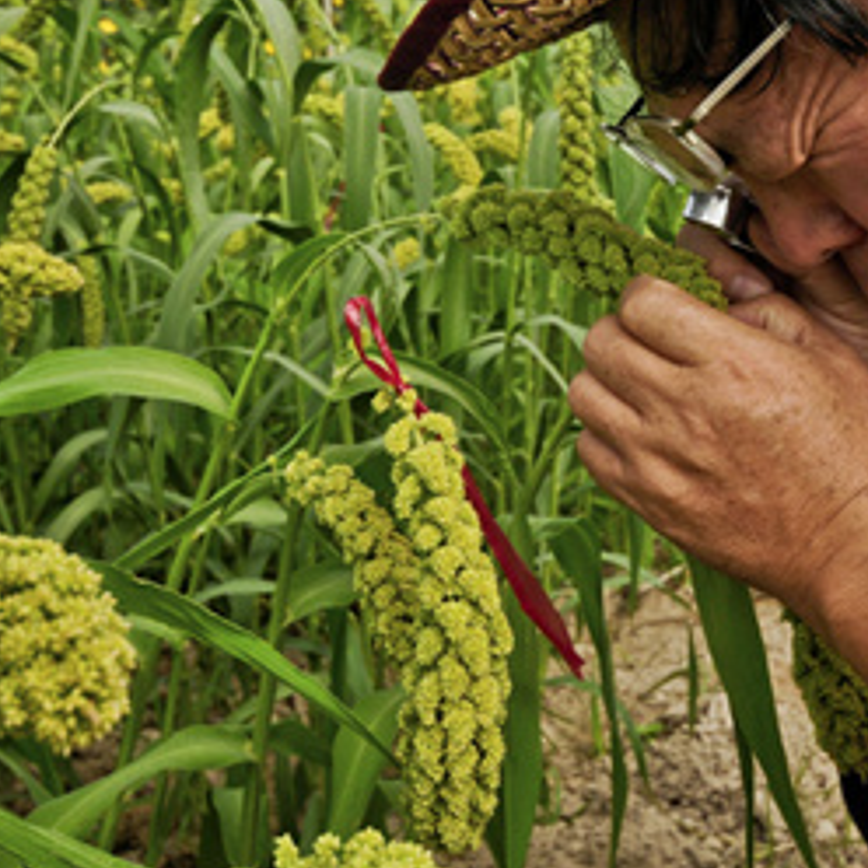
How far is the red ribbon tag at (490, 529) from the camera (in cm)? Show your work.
Edges: (348, 299), (579, 678)
True size ≈ 12.4 cm
Size in pixels = √((579 - 348)² + (678 - 299)²) = 444 px
Focal length ≈ 1650 px
Distance from the camera = focal length × true size / size in pixels = 1650 × 12.4 / 444 = 46.1 cm
